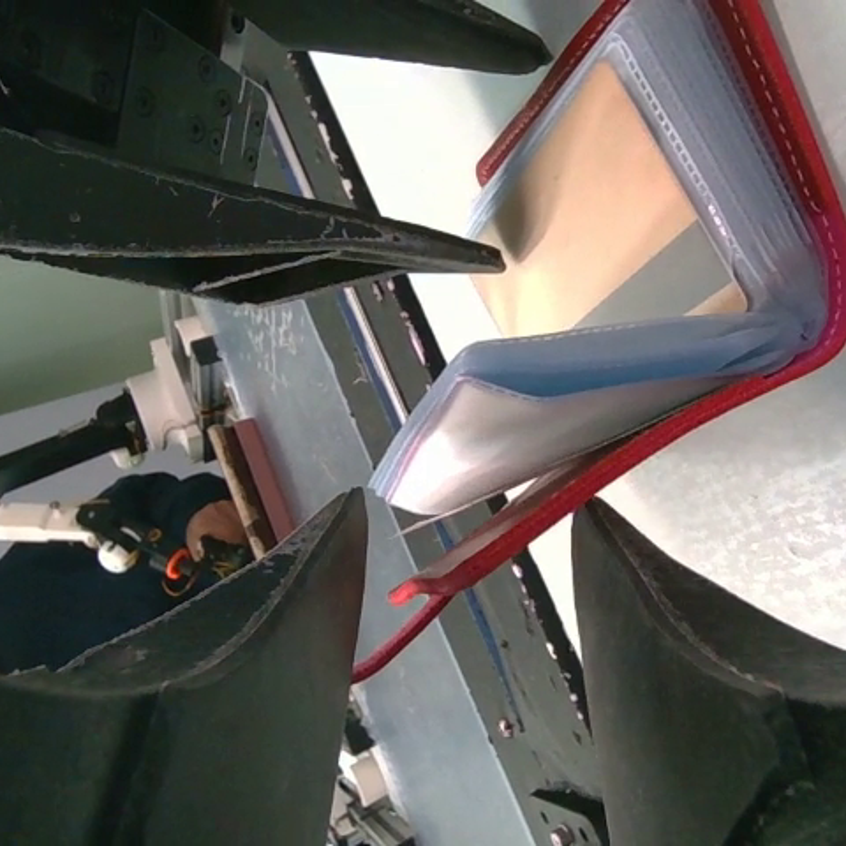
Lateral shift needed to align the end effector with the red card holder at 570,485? 1.9 cm to the right
